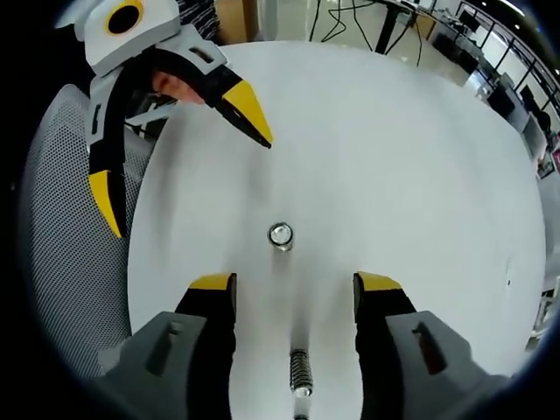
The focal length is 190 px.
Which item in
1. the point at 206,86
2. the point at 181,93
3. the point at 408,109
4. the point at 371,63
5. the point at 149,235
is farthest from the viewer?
the point at 371,63

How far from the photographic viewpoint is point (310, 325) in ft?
0.441

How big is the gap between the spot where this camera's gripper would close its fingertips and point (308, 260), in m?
0.036

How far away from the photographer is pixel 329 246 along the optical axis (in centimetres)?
16.1

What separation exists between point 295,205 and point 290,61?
0.271 metres

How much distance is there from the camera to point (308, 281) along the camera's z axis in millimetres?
149

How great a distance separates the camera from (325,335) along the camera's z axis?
0.130 m

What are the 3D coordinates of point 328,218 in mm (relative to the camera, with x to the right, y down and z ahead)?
(39, 15, 170)

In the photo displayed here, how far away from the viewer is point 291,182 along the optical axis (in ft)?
0.599

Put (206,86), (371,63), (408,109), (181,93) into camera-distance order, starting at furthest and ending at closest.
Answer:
(371,63)
(408,109)
(181,93)
(206,86)

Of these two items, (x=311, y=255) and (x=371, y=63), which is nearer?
(x=311, y=255)

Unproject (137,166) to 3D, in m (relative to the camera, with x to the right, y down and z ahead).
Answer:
(-0.201, -0.048, 0.187)

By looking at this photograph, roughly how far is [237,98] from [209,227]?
11.7 centimetres

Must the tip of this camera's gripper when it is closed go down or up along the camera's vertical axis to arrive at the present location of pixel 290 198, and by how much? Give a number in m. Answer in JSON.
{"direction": "up", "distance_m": 0.066}

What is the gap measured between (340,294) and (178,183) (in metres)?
0.200

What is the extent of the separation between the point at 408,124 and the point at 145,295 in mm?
406

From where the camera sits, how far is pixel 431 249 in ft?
0.521

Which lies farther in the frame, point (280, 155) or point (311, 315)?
point (280, 155)

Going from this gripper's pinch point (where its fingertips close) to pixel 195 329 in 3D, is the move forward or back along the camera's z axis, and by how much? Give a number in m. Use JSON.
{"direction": "back", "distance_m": 0.073}

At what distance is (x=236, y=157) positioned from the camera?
192 millimetres

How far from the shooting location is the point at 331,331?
0.432ft

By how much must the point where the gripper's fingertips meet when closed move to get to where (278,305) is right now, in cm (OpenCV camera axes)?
(-1.1, 2.6, 1.5)

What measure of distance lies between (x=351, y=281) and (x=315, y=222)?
0.210 feet

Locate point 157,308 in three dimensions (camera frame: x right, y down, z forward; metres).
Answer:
(-0.132, 0.108, 0.130)

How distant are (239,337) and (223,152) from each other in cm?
18.9

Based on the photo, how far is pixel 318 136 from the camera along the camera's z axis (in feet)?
0.671
